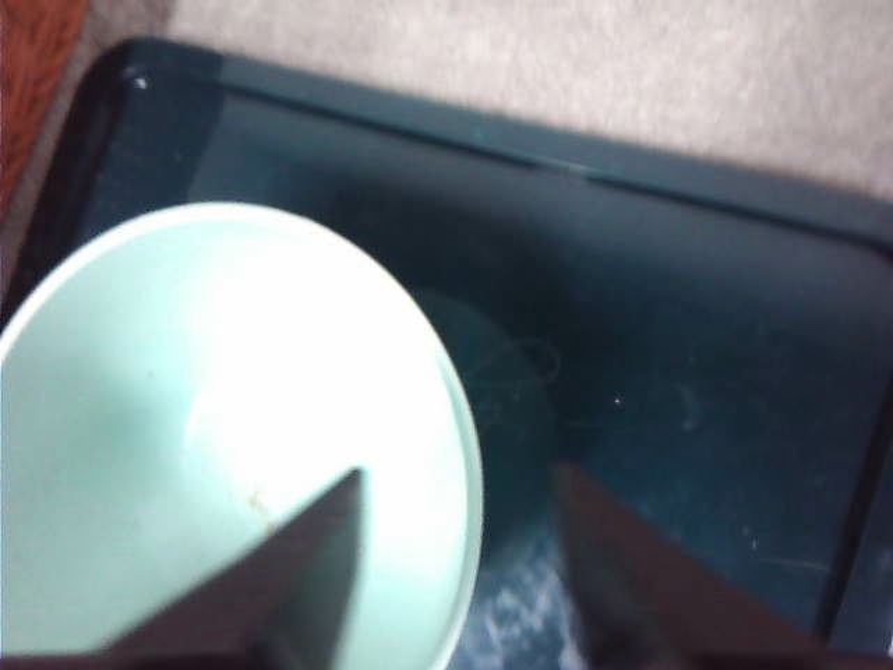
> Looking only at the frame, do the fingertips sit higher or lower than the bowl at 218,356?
In the frame, the fingertips appear lower than the bowl at 218,356.
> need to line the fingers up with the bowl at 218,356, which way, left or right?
Pretty sure it's left.
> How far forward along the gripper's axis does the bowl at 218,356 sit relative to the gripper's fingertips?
Something like 6.0 centimetres.
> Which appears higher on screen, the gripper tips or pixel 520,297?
In the camera image, pixel 520,297 appears higher than the gripper tips.
